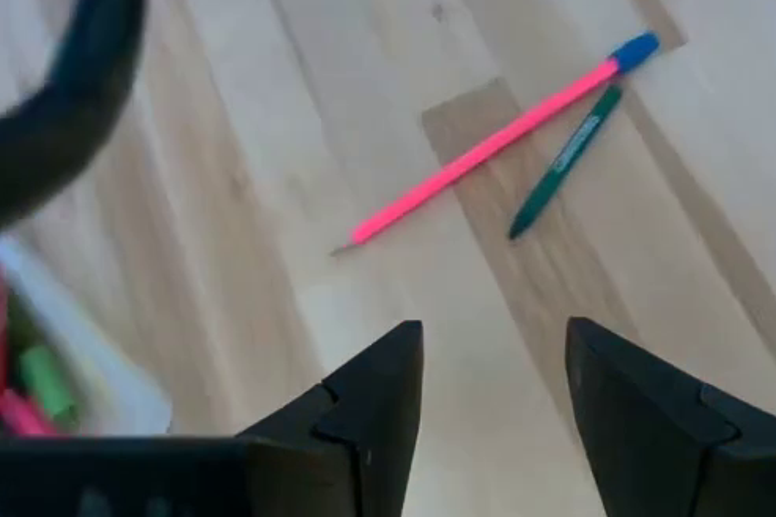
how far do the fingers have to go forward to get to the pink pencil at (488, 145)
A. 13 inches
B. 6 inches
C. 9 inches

B.

